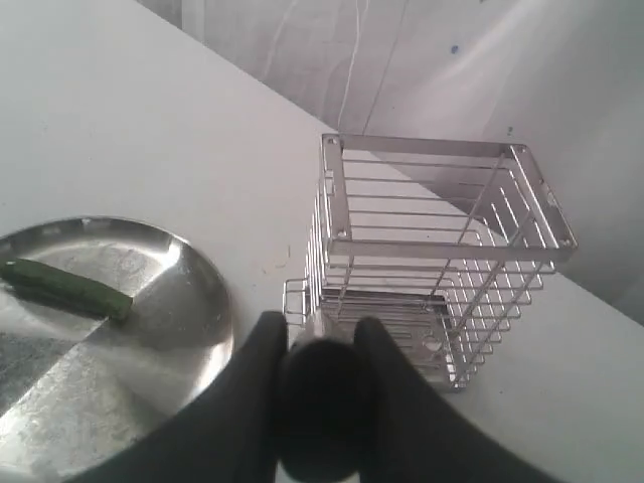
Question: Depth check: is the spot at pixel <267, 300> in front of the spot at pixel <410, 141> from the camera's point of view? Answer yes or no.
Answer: no

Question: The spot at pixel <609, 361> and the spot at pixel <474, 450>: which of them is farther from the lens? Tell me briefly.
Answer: The more distant is the spot at pixel <609, 361>.

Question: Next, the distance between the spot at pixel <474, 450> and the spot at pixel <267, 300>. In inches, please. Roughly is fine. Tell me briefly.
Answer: Estimated: 17 inches.

